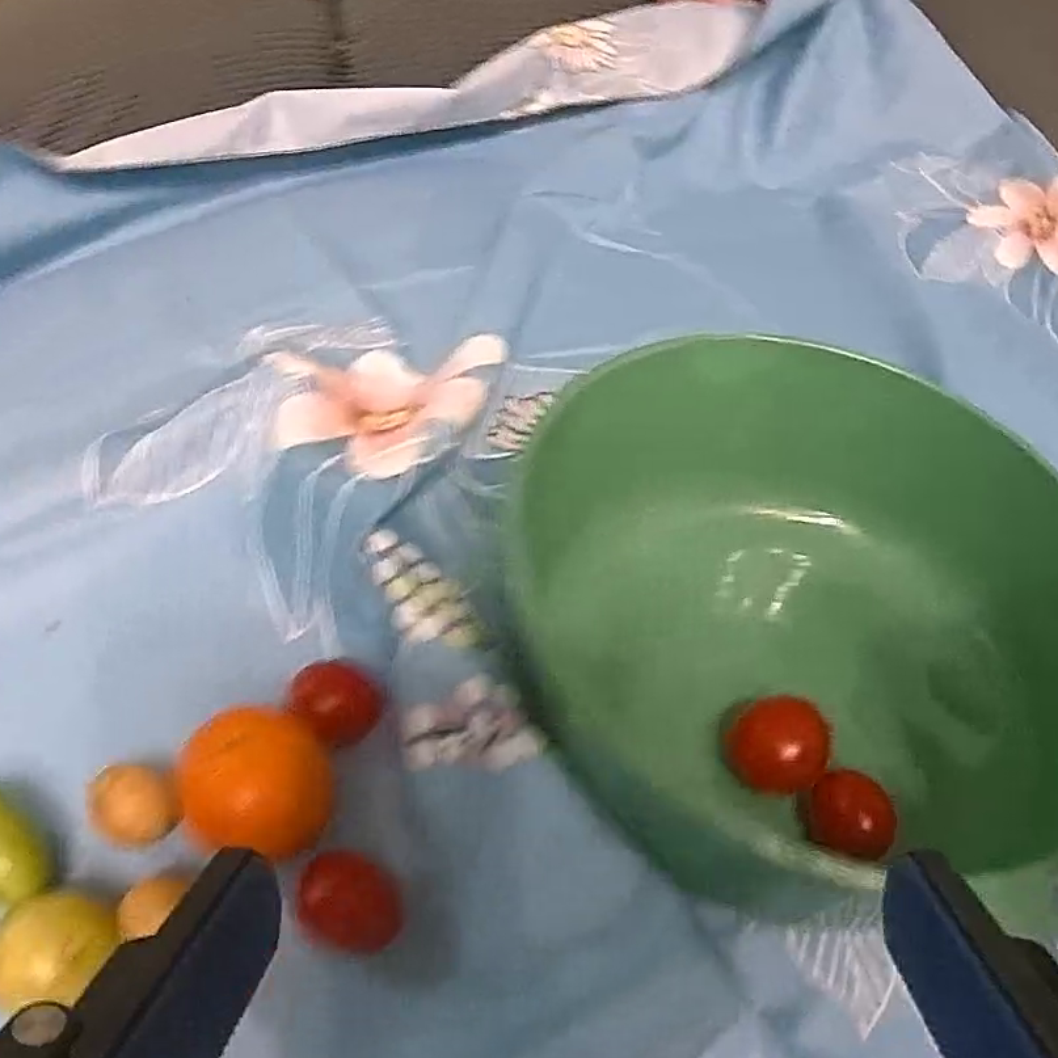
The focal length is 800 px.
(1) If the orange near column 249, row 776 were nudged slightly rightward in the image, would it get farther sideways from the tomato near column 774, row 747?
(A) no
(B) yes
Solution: (A) no
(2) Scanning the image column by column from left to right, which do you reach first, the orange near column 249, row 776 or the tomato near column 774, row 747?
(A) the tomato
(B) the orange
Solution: (B) the orange
